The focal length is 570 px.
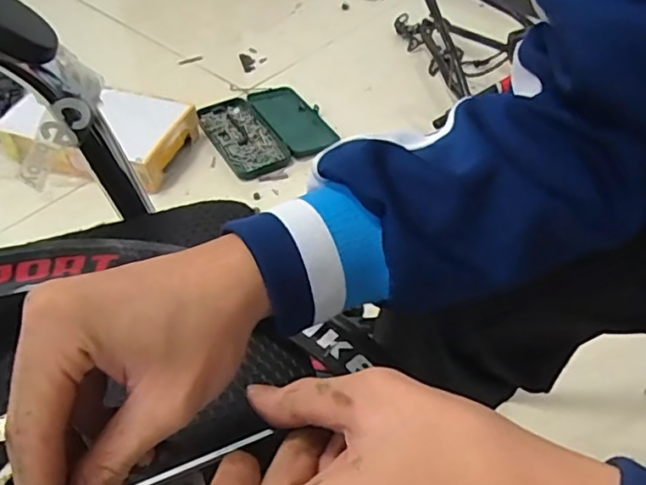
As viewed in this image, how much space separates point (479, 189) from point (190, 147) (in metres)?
1.00

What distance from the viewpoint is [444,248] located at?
10.39 inches

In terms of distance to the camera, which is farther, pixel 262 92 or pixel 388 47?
pixel 388 47

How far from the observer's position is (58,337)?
0.660 ft

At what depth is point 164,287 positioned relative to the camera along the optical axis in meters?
0.23

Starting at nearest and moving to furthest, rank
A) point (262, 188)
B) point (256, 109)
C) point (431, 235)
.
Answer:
point (431, 235), point (262, 188), point (256, 109)

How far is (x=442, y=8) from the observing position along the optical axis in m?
1.64

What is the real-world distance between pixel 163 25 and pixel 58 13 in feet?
1.08

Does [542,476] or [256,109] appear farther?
[256,109]

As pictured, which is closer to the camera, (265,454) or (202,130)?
(265,454)

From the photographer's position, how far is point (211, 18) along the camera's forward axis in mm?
1539

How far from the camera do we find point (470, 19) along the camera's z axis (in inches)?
63.88

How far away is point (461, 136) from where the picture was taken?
292mm

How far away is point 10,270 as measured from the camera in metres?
0.35

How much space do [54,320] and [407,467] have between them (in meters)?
0.13

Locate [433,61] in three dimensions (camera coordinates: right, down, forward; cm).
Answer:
(27.8, -45.4, 144.1)

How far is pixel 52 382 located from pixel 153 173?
0.94m

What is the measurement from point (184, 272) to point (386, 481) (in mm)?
119

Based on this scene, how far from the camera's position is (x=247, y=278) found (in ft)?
0.79

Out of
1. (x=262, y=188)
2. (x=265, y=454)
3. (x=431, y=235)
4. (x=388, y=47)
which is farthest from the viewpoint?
(x=388, y=47)

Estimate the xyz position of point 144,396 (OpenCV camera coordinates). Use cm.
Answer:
(-6.8, 5.9, 22.0)

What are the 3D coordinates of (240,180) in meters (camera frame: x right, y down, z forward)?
(-0.166, -0.125, 1.150)

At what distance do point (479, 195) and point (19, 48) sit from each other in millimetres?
265
